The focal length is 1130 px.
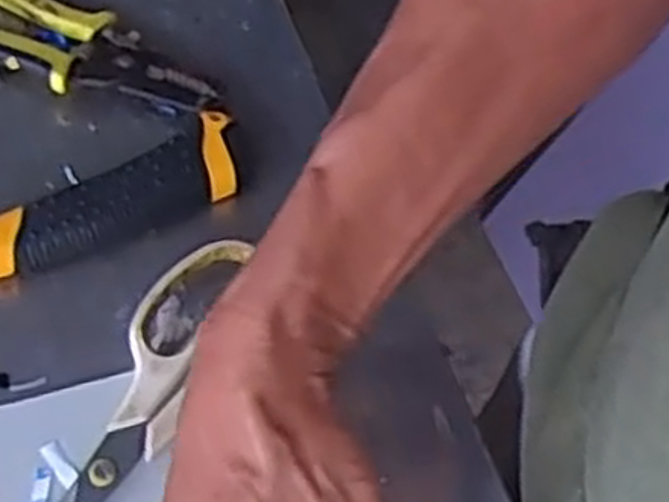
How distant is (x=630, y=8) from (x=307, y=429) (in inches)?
6.65

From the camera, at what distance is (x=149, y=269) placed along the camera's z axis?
0.517 m

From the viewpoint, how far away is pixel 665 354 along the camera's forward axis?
0.303m

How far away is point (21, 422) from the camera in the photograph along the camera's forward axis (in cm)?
46.5

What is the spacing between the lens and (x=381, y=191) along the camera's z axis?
13.02 inches

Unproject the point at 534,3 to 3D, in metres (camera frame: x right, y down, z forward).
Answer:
(0.060, -0.075, 0.342)

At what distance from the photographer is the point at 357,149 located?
33.0 cm

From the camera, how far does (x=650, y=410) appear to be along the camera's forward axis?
29.9 cm

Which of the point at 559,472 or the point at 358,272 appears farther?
the point at 559,472

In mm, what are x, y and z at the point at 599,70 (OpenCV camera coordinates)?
(85, -58, 367)

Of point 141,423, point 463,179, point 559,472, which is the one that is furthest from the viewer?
point 141,423

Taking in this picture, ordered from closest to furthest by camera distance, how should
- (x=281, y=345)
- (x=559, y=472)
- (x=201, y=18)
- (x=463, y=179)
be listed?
(x=281, y=345)
(x=463, y=179)
(x=559, y=472)
(x=201, y=18)

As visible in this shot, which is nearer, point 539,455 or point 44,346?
point 539,455

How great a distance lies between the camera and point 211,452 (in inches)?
12.05

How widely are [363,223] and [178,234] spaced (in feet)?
0.706

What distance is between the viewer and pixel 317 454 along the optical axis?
30.5cm

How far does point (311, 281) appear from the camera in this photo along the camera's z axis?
319 millimetres

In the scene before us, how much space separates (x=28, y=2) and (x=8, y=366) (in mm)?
202

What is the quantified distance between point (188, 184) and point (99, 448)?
0.435ft

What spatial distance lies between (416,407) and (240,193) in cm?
13.4

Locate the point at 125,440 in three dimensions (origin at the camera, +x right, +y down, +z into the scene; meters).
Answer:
(-0.085, 0.077, 0.457)

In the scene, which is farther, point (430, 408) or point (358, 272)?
point (430, 408)

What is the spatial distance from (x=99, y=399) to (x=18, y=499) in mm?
51
